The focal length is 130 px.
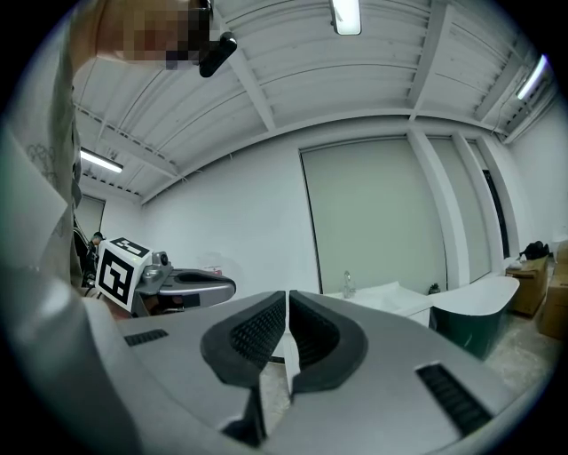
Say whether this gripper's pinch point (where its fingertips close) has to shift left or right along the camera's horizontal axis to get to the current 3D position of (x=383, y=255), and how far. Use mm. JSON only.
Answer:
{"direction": "right", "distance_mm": 1010}

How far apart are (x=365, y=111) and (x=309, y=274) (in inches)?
75.39

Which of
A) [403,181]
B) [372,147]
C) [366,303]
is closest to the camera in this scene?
[366,303]

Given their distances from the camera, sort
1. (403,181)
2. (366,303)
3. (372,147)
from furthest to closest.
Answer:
(372,147) → (403,181) → (366,303)

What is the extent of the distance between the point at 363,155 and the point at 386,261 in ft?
4.140

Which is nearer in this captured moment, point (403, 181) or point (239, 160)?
point (403, 181)

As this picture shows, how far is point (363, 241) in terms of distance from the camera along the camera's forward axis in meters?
1.258

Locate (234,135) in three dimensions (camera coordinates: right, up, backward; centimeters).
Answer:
(-67.5, 121.3, -152.8)

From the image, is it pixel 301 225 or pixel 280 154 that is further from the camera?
pixel 280 154

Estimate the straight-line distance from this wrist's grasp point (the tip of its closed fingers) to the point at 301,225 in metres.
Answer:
1.217

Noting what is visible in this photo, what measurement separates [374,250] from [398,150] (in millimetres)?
1335

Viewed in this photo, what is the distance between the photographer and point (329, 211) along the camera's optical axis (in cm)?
140.0

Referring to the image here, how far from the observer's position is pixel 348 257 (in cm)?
127.2

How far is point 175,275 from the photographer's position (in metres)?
0.165

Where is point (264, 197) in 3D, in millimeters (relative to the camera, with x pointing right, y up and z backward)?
(-240, 323, -1475)

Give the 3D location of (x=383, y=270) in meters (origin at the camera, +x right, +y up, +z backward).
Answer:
(0.999, -0.447, -1.151)

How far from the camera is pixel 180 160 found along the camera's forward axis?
67.45 inches

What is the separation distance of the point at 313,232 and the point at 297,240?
0.214 m

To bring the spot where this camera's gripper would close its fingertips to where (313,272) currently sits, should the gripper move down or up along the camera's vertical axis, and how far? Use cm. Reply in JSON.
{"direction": "down", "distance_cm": 37.6}

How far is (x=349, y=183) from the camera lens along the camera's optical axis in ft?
4.570

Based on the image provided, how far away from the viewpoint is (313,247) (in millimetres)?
1282

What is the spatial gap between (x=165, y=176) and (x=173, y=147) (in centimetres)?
73.7

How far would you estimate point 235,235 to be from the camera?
58.84 inches

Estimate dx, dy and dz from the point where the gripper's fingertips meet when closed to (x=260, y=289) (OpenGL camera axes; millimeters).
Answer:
(-253, -600, -1206)

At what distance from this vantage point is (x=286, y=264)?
4.219ft

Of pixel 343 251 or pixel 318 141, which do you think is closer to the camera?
pixel 343 251

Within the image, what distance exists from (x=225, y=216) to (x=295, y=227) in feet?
2.928
